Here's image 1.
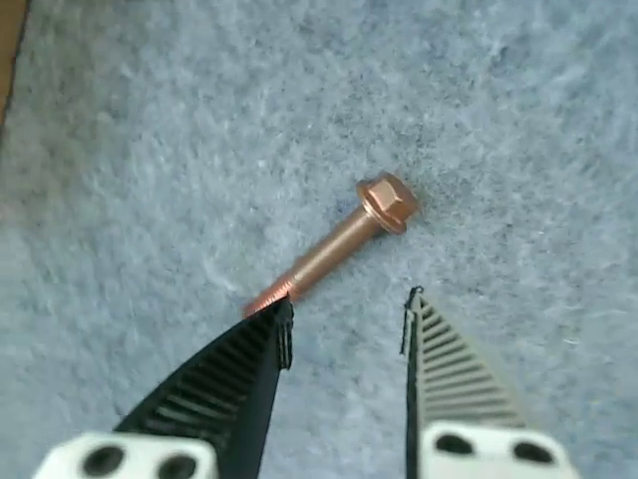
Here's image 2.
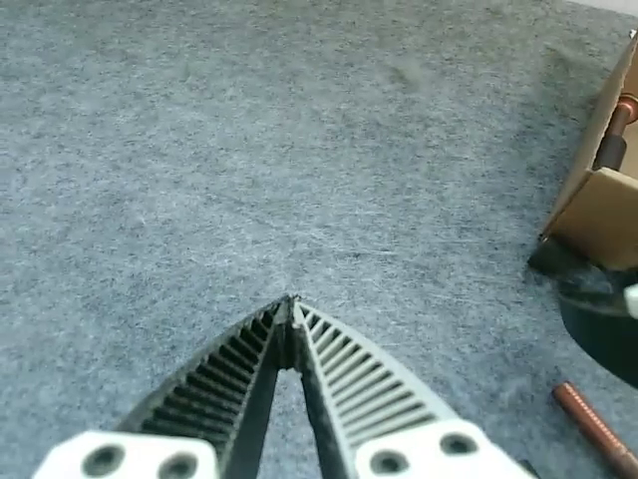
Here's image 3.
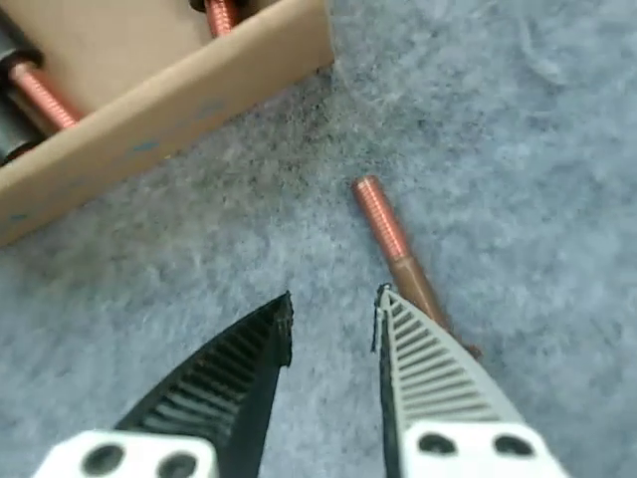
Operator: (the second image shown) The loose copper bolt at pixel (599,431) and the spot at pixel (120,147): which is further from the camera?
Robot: the spot at pixel (120,147)
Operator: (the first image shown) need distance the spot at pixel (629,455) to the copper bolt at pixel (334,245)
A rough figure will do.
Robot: around 14 cm
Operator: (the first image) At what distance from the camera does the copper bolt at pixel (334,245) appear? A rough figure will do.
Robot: around 15 cm
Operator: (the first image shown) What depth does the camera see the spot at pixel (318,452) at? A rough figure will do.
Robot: around 19 cm
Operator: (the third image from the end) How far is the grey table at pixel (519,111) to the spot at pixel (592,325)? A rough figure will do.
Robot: around 8 cm
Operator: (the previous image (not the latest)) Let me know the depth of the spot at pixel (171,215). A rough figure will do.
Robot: around 23 cm
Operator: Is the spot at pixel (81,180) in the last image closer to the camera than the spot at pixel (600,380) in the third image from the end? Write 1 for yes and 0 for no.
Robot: 1
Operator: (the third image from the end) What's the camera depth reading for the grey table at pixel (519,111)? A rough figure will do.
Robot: around 13 cm
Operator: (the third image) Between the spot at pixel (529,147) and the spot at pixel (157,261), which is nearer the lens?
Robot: the spot at pixel (529,147)
